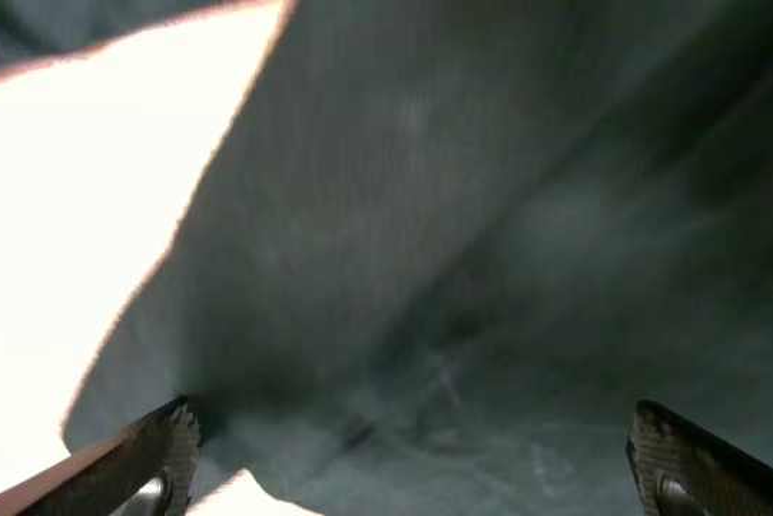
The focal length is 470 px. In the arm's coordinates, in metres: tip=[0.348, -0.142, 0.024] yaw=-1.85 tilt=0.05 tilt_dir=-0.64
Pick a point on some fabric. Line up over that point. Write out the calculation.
Fabric: at (526, 230)
Going straight down, the gripper lands at: (412, 331)
Offset right in the picture ≈ 0.029 m
Offset up in the picture ≈ 0.030 m
Picture right, in the arm's axes = (cos(yaw), sin(yaw)) = (cos(-1.85), sin(-1.85)) = (-0.276, -0.961)
Picture up, in the arm's axes = (-sin(yaw), cos(yaw)) = (0.961, -0.276)
Move = offset right × picture right + offset up × picture up = 0.029 × (-0.276, -0.961) + 0.030 × (0.961, -0.276) = (0.021, -0.036) m
New position = tip + move = (0.348, -0.142) + (0.021, -0.036) = (0.369, -0.178) m
Length of the move = √(0.021² + (-0.036)²) = 0.042 m
Already lined up (within 0.02 m)? 0.042 ≥ 0.02, so no
